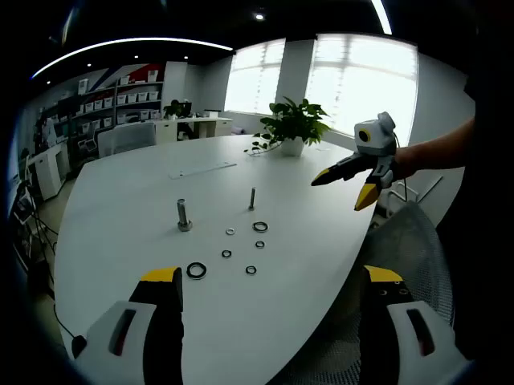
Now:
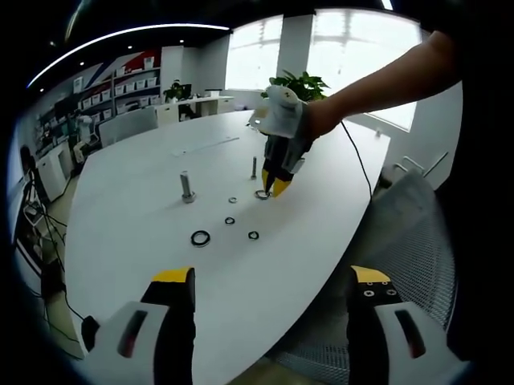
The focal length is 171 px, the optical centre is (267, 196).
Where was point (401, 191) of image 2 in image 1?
[399, 221]
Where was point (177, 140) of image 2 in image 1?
[174, 161]
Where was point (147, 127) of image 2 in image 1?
[145, 142]
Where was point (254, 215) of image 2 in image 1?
[252, 249]
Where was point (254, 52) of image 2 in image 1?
[255, 75]
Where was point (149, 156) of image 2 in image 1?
[146, 174]
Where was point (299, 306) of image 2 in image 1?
[298, 342]
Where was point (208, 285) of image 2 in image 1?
[205, 320]
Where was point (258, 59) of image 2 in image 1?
[258, 83]
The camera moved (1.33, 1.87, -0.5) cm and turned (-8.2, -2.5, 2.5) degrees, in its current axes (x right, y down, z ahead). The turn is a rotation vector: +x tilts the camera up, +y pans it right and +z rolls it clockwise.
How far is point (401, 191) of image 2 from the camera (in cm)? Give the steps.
In image 1: (399, 221)
Lens distortion: too large to triangulate
Depth by eye ~ 31.5 cm
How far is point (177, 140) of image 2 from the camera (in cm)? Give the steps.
In image 1: (174, 161)
Lens distortion: too large to triangulate
Depth by eye ~ 67.3 cm
